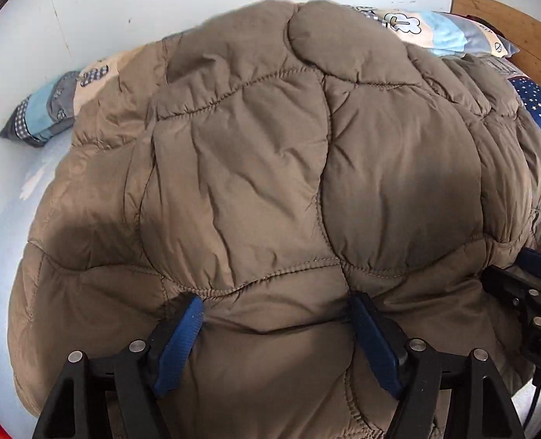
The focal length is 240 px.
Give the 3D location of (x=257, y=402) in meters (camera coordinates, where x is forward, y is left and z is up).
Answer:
(0.082, 0.007, -0.080)

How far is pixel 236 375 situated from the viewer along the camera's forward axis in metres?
0.092

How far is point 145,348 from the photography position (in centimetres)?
6.6

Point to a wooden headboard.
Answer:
(523, 34)

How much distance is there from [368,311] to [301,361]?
0.038m

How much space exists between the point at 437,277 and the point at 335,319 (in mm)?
56

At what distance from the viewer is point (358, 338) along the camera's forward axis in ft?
0.301

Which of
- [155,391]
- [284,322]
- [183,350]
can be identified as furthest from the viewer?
[284,322]

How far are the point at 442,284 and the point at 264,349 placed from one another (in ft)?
0.303

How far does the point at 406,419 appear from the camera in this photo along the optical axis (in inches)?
1.39

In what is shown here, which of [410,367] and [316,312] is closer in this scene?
[410,367]

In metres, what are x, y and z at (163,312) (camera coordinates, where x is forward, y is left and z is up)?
(0.110, 0.057, -0.048)

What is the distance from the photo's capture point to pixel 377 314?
8.6cm

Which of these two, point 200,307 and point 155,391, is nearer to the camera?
point 155,391

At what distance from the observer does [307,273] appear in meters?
0.112

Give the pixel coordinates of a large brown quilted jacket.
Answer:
(279, 177)

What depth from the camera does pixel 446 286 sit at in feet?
0.293

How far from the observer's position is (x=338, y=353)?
95mm

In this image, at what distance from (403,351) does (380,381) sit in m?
0.014
